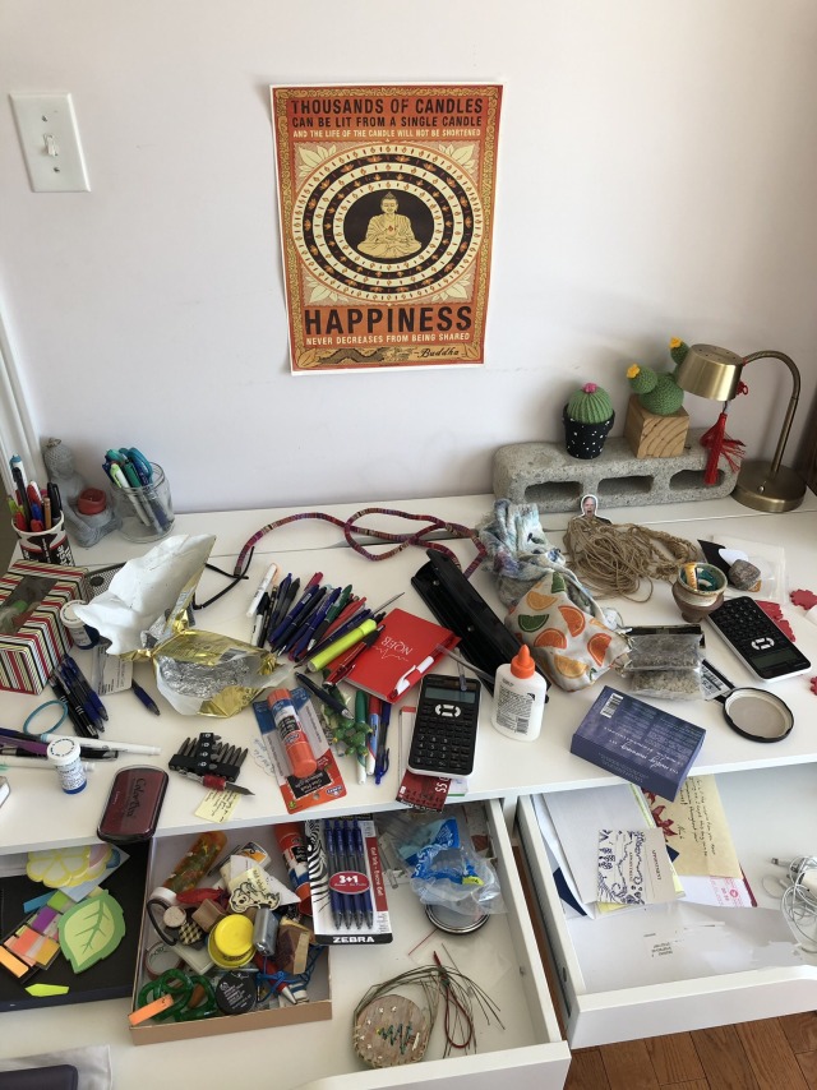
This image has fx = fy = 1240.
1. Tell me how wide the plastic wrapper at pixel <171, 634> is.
0.2 m.
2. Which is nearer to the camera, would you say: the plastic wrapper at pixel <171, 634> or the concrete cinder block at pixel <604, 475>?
The plastic wrapper.
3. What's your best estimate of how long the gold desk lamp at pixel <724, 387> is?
0.3 m.
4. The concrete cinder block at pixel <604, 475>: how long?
0.4 m.
